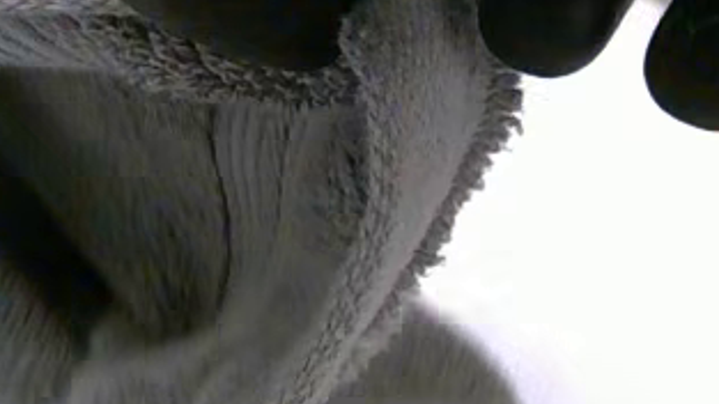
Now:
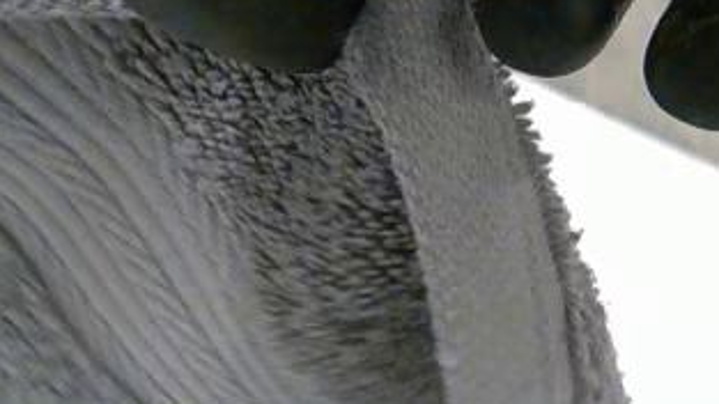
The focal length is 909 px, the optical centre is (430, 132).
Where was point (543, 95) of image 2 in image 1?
out of view
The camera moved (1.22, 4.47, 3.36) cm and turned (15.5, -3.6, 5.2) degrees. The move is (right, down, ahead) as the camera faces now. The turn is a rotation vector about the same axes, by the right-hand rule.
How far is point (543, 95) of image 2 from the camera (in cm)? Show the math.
Match in image 1: out of view, so can't triangulate
Depth ≈ 67.4 cm
